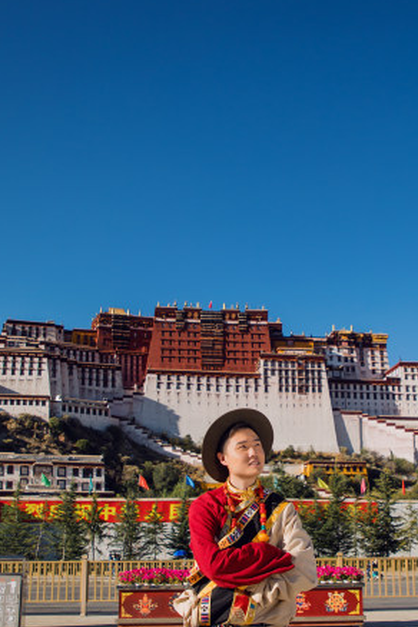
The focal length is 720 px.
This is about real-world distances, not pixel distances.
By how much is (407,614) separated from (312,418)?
6258cm

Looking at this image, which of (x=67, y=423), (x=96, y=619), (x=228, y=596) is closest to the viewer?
(x=228, y=596)

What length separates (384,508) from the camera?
1548 inches

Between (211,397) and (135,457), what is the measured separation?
44.0 ft

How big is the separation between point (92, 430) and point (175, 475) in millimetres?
11613

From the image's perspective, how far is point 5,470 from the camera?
56387 millimetres

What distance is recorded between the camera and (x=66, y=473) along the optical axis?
56.2m

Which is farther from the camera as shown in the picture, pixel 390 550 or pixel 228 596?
pixel 390 550

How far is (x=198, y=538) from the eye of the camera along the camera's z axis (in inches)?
115

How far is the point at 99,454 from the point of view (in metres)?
65.4

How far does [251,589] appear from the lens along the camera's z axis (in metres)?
2.79

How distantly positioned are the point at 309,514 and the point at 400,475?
32.0m

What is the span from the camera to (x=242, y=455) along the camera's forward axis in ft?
10.6

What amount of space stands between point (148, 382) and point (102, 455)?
1726 cm

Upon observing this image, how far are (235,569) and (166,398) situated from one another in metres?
74.8

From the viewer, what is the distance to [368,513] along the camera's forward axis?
127 feet

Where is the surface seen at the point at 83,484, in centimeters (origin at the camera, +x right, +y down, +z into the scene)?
(-959, 1330, 5575)

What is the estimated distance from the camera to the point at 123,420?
7331 centimetres

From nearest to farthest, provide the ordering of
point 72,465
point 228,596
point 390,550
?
point 228,596 → point 390,550 → point 72,465

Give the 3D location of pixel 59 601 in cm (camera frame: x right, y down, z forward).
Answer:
(-469, 911, 2254)

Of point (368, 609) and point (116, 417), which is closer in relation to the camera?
point (368, 609)

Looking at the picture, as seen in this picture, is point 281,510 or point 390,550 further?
point 390,550

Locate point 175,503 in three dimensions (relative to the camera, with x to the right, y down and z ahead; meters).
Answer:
(-1.95, 11.15, 41.72)
